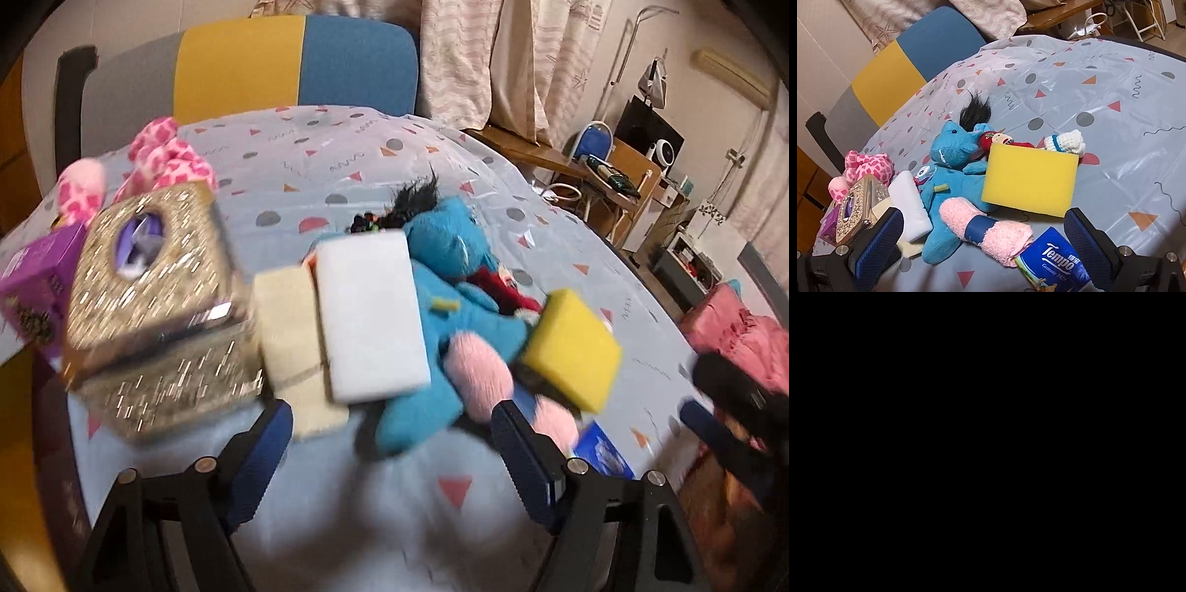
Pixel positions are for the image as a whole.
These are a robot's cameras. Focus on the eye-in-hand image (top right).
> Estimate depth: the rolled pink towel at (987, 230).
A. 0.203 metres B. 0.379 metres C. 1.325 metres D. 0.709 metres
A. 0.203 metres
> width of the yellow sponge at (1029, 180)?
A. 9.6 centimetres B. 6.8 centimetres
B. 6.8 centimetres
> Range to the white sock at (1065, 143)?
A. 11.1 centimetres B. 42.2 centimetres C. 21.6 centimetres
C. 21.6 centimetres
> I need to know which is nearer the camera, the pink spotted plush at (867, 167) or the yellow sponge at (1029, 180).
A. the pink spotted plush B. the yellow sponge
B. the yellow sponge
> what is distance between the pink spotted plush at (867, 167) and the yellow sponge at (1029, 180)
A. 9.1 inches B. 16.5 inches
B. 16.5 inches
